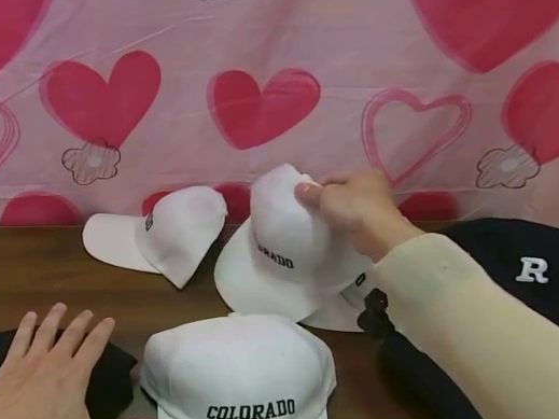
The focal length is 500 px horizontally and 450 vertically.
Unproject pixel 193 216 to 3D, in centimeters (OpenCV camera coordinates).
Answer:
(-11.6, 1.0, 68.2)

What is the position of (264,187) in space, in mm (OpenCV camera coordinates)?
(-19, -28, 611)

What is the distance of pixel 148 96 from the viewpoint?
682 mm

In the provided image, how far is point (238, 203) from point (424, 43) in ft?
1.05

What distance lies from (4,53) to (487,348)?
0.60m

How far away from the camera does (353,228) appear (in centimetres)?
48.7

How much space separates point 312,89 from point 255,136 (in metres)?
0.10

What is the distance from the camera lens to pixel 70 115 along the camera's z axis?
65.7cm

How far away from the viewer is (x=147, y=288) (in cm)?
65.6

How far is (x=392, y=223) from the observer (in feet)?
1.53

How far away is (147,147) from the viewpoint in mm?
738

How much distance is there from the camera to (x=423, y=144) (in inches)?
31.31

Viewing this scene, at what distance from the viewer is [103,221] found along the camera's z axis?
0.73m

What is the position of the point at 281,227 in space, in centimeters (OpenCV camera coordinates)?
(0.1, 2.3, 58.1)

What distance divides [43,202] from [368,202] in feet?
1.70

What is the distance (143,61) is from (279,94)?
19.5 centimetres

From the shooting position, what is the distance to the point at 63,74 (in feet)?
2.02

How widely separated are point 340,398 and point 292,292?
0.14 m
